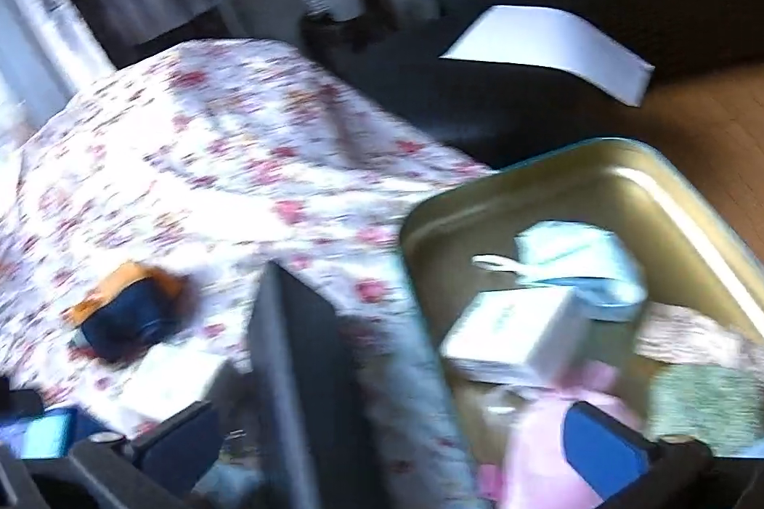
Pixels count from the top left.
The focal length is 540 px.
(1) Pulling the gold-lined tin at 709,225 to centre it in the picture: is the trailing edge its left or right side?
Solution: right
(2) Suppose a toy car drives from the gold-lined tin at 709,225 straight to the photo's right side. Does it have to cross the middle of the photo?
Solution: no
